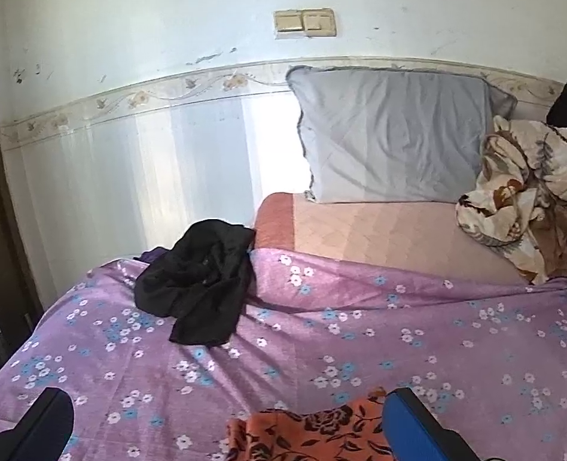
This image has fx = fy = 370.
Distance from camera to the spot at pixel (87, 2) minus distance to the spot at pixel (207, 400): what is it?
38.6 cm
What's the z-distance of the spot at pixel (376, 104) from the camera?
91.8 cm
Which is at a greater distance from the camera, the spot at pixel (2, 167) or the spot at pixel (343, 338)?
the spot at pixel (2, 167)
From the camera, how far is the spot at pixel (176, 48)?
98.1 cm
